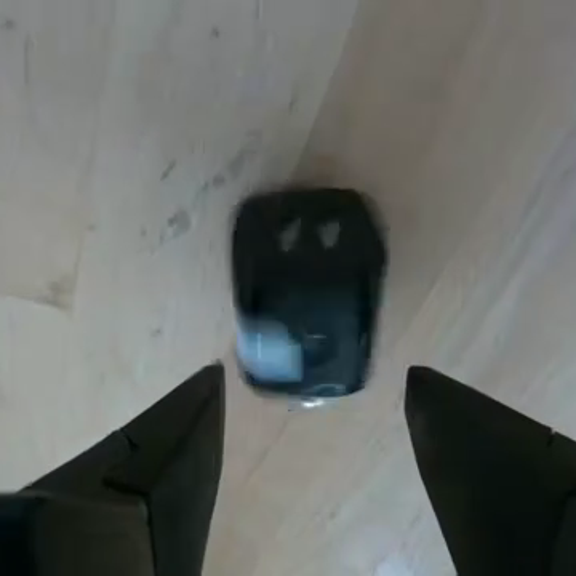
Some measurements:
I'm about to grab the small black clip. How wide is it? 3.2 centimetres
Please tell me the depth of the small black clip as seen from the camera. 10.8 centimetres
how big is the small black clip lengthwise 5.0 centimetres
